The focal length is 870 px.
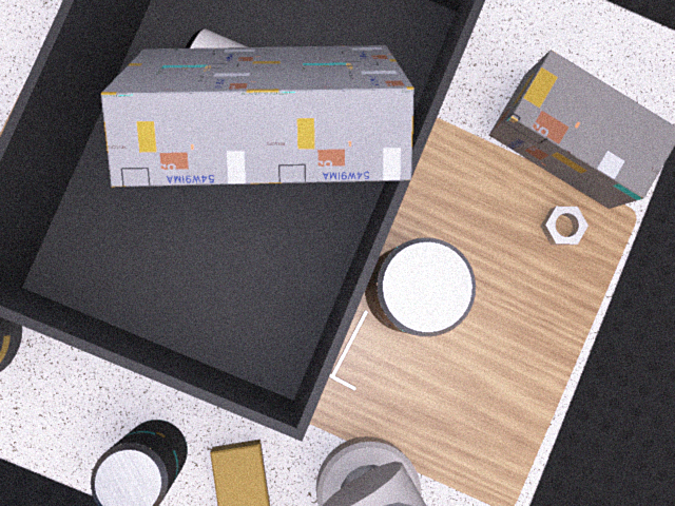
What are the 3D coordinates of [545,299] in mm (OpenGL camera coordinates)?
(182, -41, -758)

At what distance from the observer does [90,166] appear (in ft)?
2.421

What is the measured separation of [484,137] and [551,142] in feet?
0.278

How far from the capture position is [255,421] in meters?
0.569

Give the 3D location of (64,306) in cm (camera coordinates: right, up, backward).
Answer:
(-22.6, -4.4, -72.2)

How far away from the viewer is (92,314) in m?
0.731

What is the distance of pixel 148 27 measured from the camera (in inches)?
29.44

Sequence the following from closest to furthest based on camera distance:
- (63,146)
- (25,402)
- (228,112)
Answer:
(228,112) < (63,146) < (25,402)

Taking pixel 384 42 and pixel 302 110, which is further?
pixel 384 42

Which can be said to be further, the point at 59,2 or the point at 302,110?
the point at 59,2

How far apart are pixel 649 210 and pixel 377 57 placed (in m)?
1.079

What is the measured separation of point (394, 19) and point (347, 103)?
27.4 centimetres

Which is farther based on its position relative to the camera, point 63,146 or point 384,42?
point 384,42

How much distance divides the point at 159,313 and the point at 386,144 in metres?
0.297

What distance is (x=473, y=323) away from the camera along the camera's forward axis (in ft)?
2.472

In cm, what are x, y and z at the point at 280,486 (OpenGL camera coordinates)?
(-4.9, -19.8, -73.6)

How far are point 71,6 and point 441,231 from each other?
0.353 metres

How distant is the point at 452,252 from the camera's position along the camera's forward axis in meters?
0.644

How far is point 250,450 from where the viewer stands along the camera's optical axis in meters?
0.705

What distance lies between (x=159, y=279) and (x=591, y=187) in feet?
1.226

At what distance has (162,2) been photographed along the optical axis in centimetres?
75.0

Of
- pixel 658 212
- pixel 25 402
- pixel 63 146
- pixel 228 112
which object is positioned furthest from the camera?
pixel 658 212

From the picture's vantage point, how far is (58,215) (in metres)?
0.734
